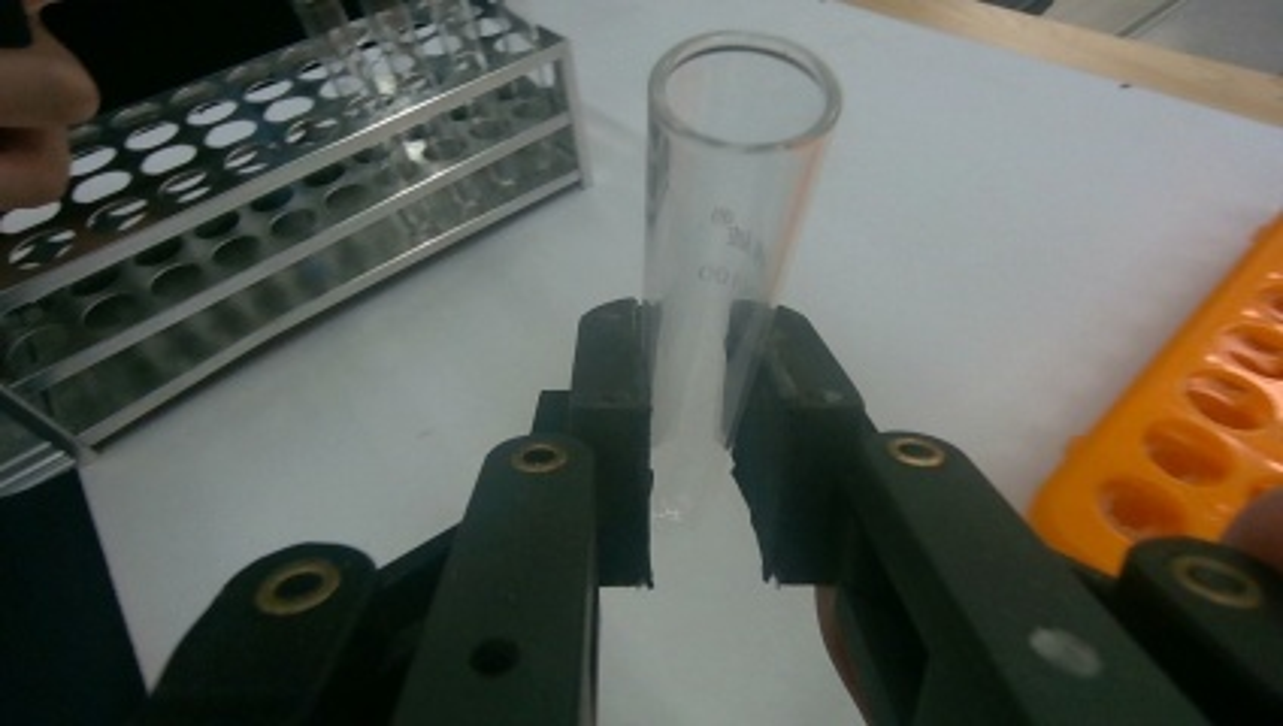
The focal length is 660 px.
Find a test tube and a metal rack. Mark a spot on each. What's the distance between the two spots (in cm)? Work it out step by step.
Test tube: at (745, 98), depth ≈ 7.1 cm
Metal rack: at (292, 216), depth ≈ 26.5 cm
Offset across the image ≈ 15.6 cm
Depth offset = 26.5 - 7.1 = 19.4 cm
Distance = √(offset across the image² + depth offset²) = √(15.6² + 19.4²) = 24.9 cm
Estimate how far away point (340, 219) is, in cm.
26.3
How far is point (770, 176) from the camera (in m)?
0.06
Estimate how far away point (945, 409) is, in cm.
22.6
